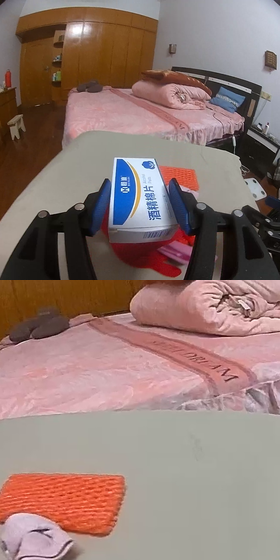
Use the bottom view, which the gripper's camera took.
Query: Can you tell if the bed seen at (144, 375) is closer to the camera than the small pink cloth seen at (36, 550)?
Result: nope
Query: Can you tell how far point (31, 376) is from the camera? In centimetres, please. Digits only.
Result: 93.9
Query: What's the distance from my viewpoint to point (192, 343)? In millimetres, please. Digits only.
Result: 1012
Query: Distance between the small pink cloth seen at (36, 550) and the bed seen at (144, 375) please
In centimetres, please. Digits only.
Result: 62.8
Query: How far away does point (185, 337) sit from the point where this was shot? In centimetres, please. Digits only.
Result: 110.6
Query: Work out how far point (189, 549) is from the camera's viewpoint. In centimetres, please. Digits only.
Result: 21.6
